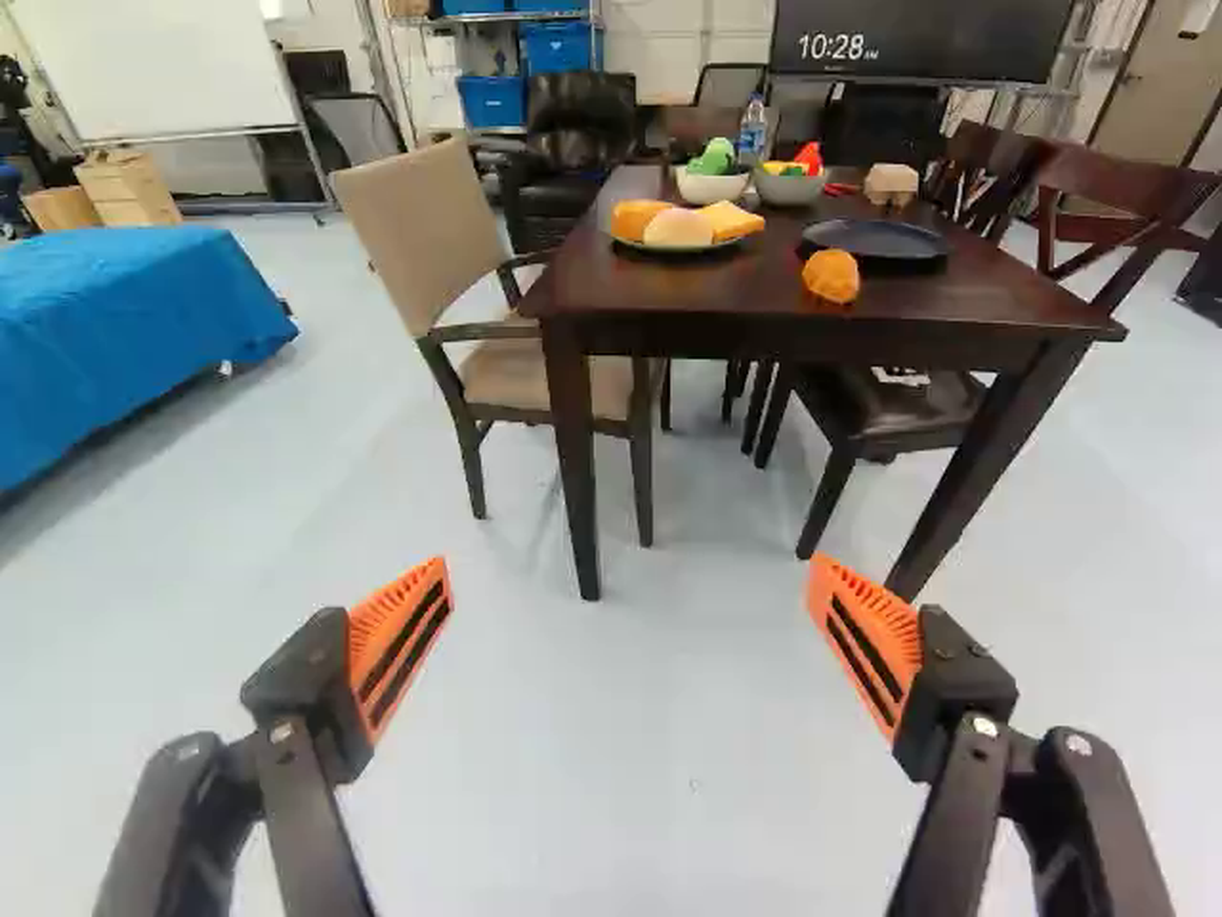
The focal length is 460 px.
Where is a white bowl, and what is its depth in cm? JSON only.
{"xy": [697, 190], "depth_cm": 99.0}
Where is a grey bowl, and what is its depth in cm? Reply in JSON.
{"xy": [778, 190], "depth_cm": 98.1}
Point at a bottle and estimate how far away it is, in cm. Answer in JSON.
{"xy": [753, 132], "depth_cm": 98.6}
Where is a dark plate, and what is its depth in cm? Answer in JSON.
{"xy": [902, 239], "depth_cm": 83.0}
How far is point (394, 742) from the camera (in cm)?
87.2
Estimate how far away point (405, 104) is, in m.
3.28
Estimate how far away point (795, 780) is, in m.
0.82
